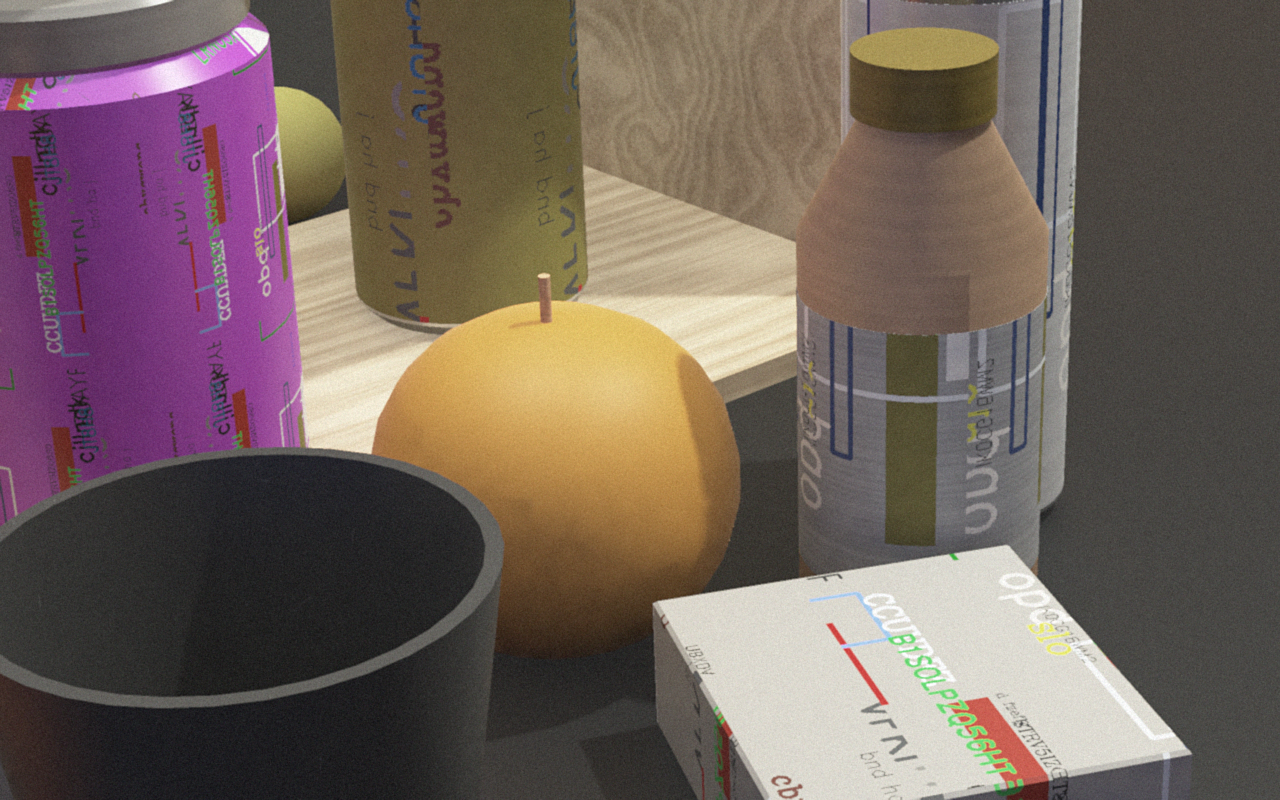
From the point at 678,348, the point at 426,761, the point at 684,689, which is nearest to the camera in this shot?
the point at 426,761

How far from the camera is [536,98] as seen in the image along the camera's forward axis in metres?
0.67

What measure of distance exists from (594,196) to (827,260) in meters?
0.29

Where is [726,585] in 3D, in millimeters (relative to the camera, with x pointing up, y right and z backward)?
(-42, 20, -571)

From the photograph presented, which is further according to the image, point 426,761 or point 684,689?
point 684,689

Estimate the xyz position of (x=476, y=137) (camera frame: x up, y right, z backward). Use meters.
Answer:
(0.069, -0.043, -0.664)

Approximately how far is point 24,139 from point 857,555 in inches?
7.75

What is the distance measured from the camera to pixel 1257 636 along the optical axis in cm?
54.1

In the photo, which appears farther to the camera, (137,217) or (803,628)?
(137,217)

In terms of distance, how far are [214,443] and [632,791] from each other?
0.459ft

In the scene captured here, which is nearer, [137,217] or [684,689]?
[684,689]

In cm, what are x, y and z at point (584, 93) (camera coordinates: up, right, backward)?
(9.8, -1.8, -80.7)

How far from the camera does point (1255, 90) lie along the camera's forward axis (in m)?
0.89

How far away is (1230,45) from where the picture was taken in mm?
941

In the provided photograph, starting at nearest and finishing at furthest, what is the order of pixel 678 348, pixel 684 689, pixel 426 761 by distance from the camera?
pixel 426 761
pixel 684 689
pixel 678 348

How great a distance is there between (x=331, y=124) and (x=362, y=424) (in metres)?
0.17

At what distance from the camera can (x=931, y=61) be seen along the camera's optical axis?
49.8 centimetres

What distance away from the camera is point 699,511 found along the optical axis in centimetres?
51.5

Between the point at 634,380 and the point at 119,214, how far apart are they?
4.73 inches

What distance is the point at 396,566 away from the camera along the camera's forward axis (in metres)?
0.43

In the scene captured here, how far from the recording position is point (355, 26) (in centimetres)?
66.2

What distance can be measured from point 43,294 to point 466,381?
102 millimetres

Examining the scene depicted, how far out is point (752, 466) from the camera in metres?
0.63
